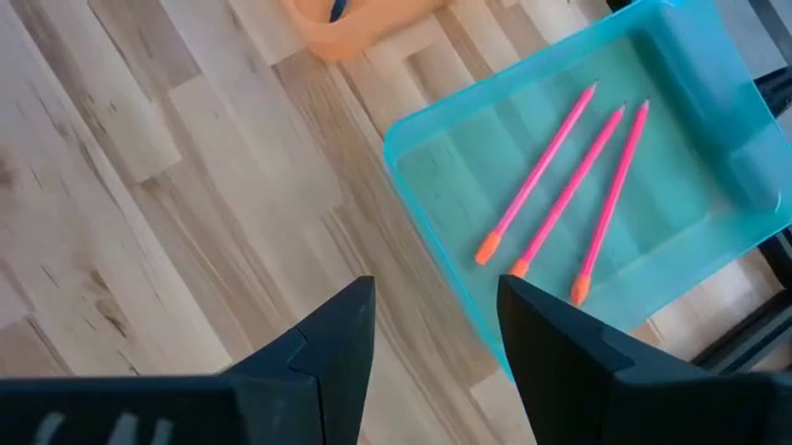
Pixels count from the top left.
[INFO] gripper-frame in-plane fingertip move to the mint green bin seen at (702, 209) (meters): 0.244 right, 0.053 down
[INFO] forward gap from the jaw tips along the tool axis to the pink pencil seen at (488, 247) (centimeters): 18.6
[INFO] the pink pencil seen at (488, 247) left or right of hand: right
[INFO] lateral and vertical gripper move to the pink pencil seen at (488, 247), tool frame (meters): 0.053 right, 0.071 down
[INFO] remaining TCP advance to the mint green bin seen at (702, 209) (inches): 8.9
